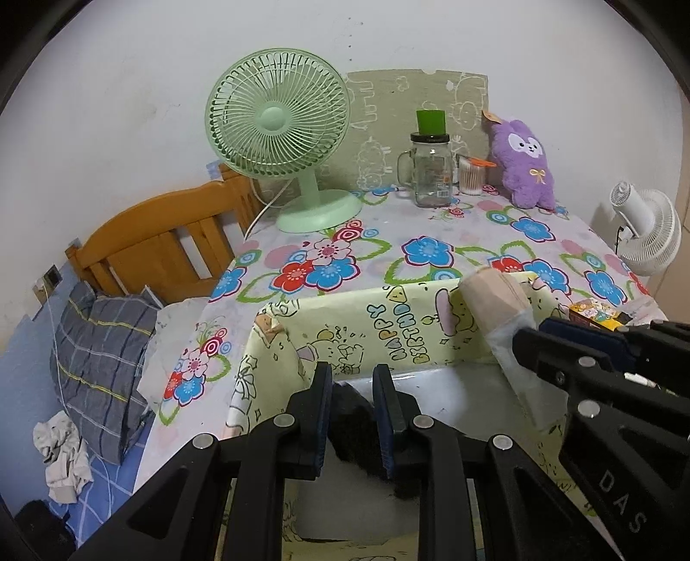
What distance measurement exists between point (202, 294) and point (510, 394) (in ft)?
2.800

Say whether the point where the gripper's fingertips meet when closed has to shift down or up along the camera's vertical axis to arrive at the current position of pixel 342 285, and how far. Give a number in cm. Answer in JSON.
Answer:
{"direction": "up", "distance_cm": 5.4}

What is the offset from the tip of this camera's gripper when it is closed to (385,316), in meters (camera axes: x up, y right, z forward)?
(0.025, 0.025, 0.041)

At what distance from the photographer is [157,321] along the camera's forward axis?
564 millimetres

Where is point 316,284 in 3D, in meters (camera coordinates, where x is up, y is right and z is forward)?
(0.023, -0.041, 0.344)

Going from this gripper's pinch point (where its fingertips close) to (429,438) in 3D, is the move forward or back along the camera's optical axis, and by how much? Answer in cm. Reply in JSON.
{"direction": "back", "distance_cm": 6.0}

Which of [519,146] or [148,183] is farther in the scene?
[148,183]

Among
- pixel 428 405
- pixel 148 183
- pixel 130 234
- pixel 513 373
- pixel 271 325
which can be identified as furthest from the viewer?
pixel 130 234

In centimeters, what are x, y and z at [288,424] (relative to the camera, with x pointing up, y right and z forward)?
(-3.9, -1.9, 7.6)

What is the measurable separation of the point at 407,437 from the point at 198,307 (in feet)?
1.696

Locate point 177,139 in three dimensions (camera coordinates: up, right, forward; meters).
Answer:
(0.404, -0.425, 0.468)

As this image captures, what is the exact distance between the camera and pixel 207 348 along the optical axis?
28.6cm

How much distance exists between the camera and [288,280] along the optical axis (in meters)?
0.362

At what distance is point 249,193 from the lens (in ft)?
1.809

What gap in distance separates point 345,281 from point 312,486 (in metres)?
0.243

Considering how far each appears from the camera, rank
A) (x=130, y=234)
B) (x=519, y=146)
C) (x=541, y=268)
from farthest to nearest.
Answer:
(x=130, y=234) → (x=519, y=146) → (x=541, y=268)

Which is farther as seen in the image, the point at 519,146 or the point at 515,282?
the point at 519,146

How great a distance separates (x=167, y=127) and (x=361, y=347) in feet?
2.312

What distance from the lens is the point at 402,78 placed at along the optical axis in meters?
0.405

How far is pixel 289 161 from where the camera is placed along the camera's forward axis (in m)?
0.348

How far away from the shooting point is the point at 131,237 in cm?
61.2

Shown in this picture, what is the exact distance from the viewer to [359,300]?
0.540 ft

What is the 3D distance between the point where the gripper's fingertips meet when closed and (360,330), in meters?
0.050

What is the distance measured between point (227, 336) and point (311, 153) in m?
0.284

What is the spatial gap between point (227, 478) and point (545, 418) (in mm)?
137

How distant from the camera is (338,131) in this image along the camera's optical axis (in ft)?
1.109

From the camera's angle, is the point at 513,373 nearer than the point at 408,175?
Yes
